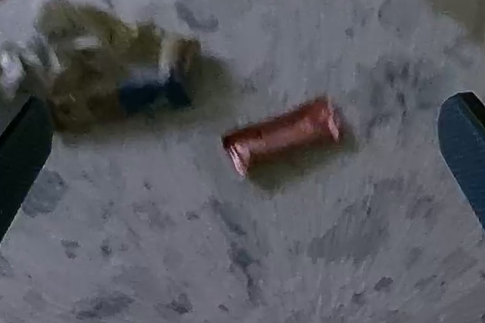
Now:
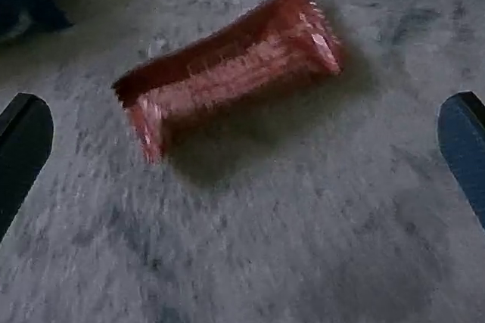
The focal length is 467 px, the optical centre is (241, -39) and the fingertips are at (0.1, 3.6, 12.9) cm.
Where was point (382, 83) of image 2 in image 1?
[361, 145]
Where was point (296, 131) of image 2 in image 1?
[315, 164]
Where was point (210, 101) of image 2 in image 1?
[273, 147]
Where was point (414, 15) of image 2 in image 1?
[381, 114]
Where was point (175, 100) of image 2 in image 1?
[255, 145]
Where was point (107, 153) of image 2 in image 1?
[211, 171]
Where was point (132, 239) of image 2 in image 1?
[223, 215]
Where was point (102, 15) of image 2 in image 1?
[210, 102]
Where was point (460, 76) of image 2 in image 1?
[401, 144]
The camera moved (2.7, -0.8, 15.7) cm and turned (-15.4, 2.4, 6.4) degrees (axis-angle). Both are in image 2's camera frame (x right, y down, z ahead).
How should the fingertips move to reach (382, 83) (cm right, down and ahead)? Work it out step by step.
In image 1: (361, 145)
Lens distortion: too large to triangulate
Estimated depth ≈ 14.3 cm
Right of the camera ≈ 4.6 cm
Down from the camera ≈ 4.0 cm
Offset = (right, down, depth) − fingertips = (4.6, 4.0, 14.3) − (0.1, 3.6, 12.9) = (4.5, 0.4, 1.4) cm
Between the fingers? maybe
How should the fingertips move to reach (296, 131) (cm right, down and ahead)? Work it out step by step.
In image 1: (315, 164)
Lens distortion: too large to triangulate
Estimated depth ≈ 14.1 cm
Right of the camera ≈ 1.8 cm
Down from the camera ≈ 5.4 cm
Offset = (right, down, depth) − fingertips = (1.8, 5.4, 14.1) − (0.1, 3.6, 12.9) = (1.7, 1.8, 1.2) cm
Between the fingers? no
